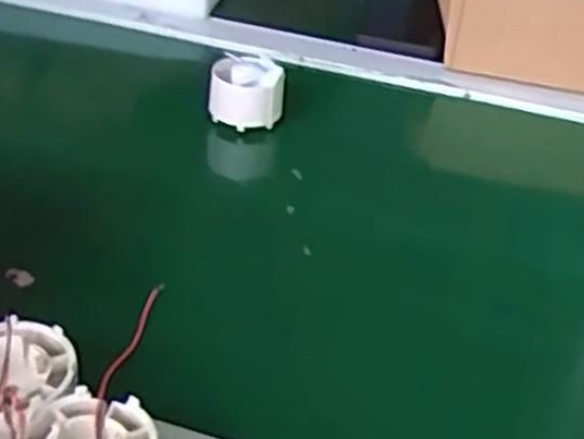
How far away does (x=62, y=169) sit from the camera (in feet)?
3.555

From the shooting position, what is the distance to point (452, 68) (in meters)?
0.729

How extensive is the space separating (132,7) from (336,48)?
0.182 meters

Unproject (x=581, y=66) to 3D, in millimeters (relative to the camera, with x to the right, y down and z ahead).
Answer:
(239, -126, 718)

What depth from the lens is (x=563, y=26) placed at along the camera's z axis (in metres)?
0.709

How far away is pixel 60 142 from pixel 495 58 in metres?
0.579

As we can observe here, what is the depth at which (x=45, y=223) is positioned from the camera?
115.2cm

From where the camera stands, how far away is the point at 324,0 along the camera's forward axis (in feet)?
3.816

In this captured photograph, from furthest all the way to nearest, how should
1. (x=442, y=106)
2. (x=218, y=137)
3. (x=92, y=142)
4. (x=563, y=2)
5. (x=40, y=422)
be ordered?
(x=92, y=142), (x=442, y=106), (x=563, y=2), (x=218, y=137), (x=40, y=422)

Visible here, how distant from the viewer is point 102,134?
107.1cm

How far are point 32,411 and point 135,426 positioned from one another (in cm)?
4.0

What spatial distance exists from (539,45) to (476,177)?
0.473ft

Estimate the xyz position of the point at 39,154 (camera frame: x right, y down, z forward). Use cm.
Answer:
(-32.1, -8.3, 108.3)

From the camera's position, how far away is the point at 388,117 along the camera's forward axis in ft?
2.536

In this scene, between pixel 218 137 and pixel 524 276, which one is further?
pixel 524 276

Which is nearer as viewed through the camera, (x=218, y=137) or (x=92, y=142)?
(x=218, y=137)

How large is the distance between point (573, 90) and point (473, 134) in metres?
0.101

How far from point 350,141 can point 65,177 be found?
0.468 m

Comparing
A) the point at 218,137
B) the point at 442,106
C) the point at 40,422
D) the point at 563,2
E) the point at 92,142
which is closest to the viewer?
the point at 40,422

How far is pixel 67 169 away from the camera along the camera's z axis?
1080mm

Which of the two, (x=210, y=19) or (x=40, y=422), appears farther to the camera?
(x=210, y=19)

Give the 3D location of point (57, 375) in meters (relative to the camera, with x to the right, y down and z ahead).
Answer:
(-0.097, 0.064, 0.356)

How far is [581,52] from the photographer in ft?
2.342
